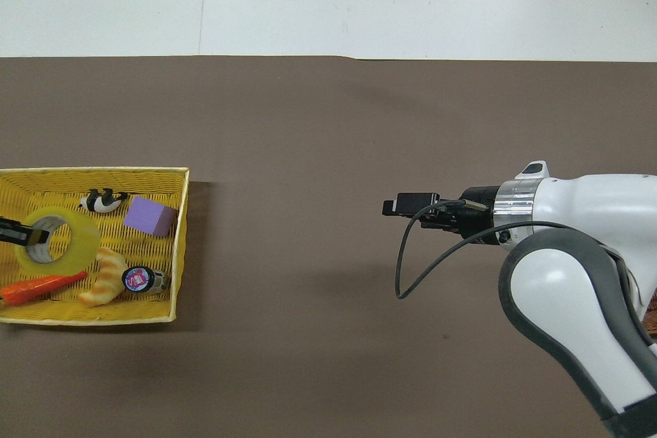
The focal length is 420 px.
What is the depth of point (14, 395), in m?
0.816
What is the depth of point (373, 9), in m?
0.957
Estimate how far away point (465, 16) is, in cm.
95.5
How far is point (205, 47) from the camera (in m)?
0.928
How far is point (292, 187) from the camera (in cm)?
88.9
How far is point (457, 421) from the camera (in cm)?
82.5
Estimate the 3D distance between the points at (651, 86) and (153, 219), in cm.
108.8
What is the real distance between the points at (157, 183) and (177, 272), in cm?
19.0
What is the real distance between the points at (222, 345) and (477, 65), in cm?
81.3
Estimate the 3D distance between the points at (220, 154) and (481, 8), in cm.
67.6
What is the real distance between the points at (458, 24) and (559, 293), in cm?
79.5
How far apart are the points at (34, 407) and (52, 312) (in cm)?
19.5
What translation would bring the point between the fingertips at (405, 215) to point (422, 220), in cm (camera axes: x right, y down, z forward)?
1.8, 0.8, -7.5
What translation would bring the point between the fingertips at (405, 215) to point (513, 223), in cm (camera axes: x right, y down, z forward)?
11.0, 1.1, -16.4
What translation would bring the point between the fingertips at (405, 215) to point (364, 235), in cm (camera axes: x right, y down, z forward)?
-6.8, 4.1, 24.0
